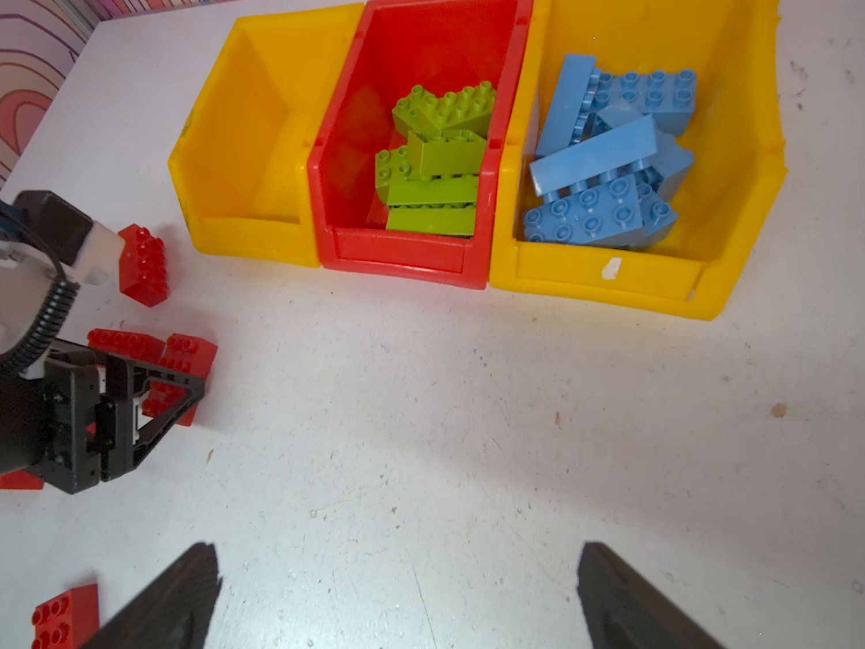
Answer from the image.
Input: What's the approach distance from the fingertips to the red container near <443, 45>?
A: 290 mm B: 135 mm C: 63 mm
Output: A: 290 mm
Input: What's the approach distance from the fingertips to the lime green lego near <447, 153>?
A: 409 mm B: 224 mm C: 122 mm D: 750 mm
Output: B: 224 mm
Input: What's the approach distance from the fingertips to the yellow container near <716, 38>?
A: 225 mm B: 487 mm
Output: A: 225 mm
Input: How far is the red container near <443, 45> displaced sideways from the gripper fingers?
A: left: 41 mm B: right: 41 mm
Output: B: right: 41 mm
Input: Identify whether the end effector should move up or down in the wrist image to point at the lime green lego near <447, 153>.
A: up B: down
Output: A: up
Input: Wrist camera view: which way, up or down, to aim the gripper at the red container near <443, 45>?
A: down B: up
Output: B: up
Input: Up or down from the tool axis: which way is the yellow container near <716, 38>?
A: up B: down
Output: A: up
